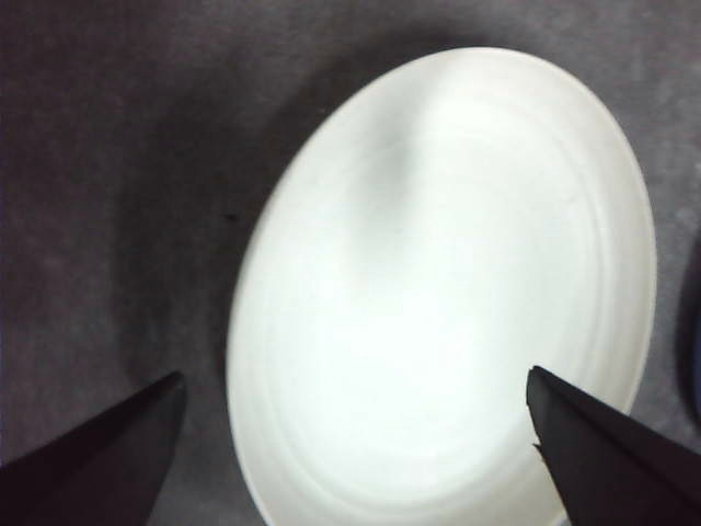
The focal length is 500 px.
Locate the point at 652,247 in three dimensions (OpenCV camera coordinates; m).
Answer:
(0.140, -0.008, 0.238)

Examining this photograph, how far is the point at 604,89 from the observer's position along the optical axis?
246mm

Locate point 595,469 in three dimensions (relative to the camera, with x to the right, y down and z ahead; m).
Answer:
(0.044, 0.038, 0.092)

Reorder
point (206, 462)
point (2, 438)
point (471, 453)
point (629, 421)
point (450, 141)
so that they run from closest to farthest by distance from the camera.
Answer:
point (629, 421)
point (2, 438)
point (206, 462)
point (450, 141)
point (471, 453)

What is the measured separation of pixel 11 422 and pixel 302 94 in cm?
13.3

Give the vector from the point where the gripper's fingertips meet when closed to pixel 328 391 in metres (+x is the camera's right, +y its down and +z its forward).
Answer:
(-0.012, 0.018, 0.062)

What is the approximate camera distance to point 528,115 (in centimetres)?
20.4

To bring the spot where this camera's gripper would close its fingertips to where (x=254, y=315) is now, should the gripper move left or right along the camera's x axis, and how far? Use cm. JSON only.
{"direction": "left", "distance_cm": 3.3}

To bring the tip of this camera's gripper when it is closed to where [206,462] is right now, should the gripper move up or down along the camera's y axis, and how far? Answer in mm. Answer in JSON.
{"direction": "down", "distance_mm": 39}

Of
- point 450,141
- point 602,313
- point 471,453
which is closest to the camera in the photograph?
point 450,141

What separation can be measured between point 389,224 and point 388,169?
0.070 ft

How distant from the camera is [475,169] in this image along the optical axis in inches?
8.30

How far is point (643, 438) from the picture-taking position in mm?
86

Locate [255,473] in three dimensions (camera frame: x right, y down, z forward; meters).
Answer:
(-0.032, 0.065, 0.154)

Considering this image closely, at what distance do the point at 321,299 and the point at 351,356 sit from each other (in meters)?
0.03

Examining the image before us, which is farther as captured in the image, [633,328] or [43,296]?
[633,328]

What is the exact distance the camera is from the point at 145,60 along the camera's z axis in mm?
146

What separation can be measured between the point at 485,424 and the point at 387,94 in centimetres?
15.7

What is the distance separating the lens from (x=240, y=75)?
0.16 metres

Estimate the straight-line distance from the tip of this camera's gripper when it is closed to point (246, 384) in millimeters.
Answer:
45

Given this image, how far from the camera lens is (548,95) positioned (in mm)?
199

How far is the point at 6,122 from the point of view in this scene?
0.432ft

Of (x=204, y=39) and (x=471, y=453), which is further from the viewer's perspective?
(x=471, y=453)

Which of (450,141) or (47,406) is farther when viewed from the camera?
(450,141)

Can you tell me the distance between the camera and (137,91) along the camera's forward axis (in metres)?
0.15

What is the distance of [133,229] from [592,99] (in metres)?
0.18

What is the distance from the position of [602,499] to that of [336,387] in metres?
0.11
